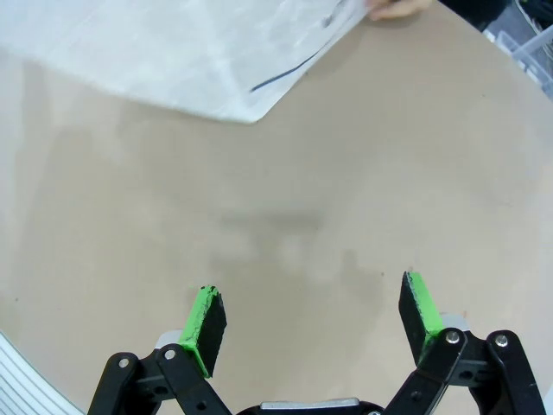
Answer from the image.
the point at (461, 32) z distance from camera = 12.4 in
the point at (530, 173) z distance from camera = 11.4 in
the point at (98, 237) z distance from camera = 11.5 in
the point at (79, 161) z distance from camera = 12.1 in
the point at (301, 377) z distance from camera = 10.5 in
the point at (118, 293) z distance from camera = 11.2 in
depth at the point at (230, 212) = 11.5 in
